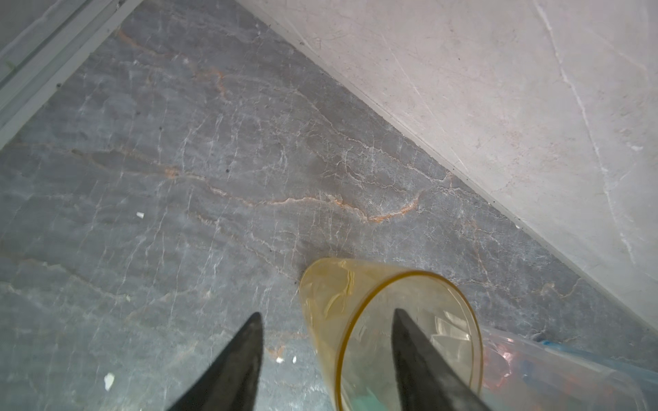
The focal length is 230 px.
real distance the spot at pixel column 166, row 13 to the spot at pixel column 587, row 241 = 0.596m
the spot at pixel column 582, row 227 vs the spot at pixel column 98, row 20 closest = the spot at pixel column 98, row 20
point-to-point distance the spot at pixel column 274, row 332–the spot at pixel column 90, row 134 = 0.224m
range offset the spot at pixel column 587, row 241 behind the spot at pixel column 90, row 134 = 0.150m
the spot at pixel column 166, row 13 depth from viewpoint = 0.217m
the spot at pixel column 274, row 332 z-depth = 0.218m
the spot at pixel column 278, row 294 distance from viewpoint = 0.223m
